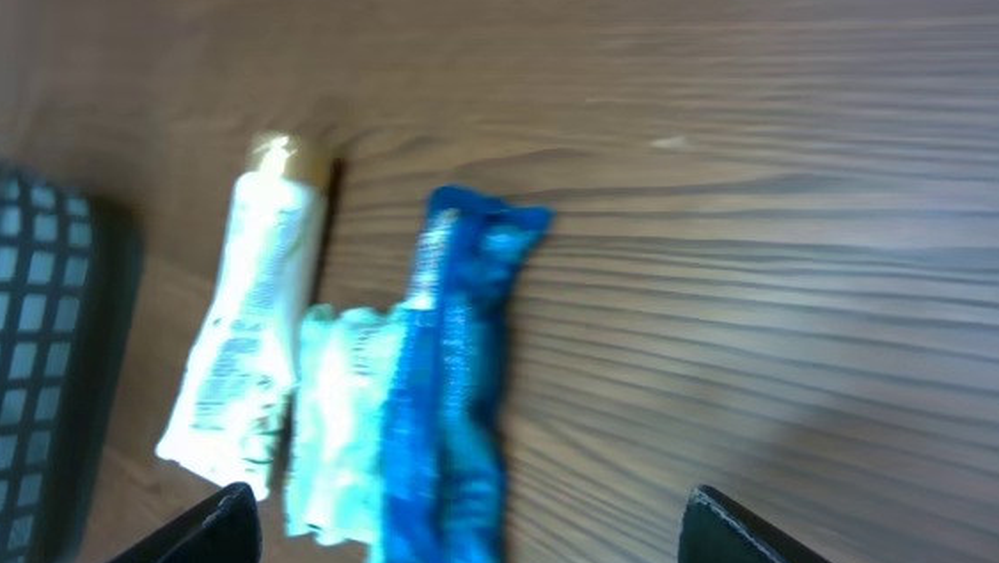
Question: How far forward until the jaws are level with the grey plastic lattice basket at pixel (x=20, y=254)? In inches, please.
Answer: Looks like 12.0 inches.

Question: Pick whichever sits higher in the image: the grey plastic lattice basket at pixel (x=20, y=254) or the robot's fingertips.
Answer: The grey plastic lattice basket at pixel (x=20, y=254) is higher in the image.

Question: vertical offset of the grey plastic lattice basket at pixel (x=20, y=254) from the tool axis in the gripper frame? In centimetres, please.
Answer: It's 6.3 centimetres down.

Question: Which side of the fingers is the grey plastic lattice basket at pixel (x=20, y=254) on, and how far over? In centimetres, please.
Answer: I'd say 31.5 centimetres to the left.

